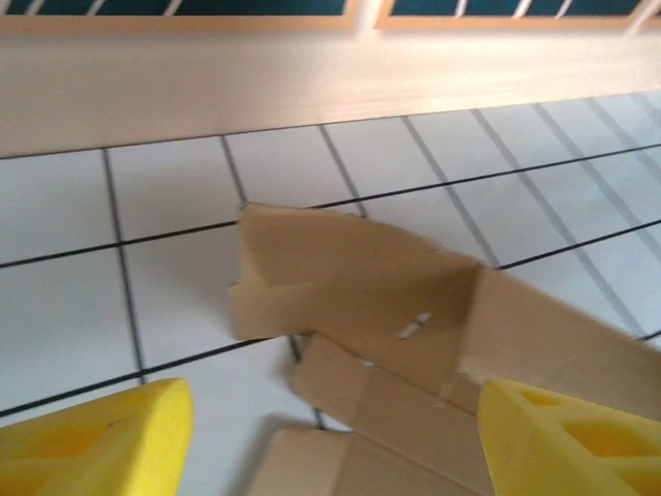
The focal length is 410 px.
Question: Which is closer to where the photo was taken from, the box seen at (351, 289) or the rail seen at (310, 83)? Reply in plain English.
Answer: From the camera's viewpoint, the closer of the box seen at (351, 289) and the rail seen at (310, 83) is the box.

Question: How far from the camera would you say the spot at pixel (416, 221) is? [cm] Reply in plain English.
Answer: Measured from the camera, the spot at pixel (416, 221) is 37.5 cm away.

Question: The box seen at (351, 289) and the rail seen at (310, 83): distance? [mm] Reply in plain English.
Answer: The distance separating the box seen at (351, 289) and the rail seen at (310, 83) is roughly 227 mm.

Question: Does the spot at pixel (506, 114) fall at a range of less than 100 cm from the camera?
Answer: yes

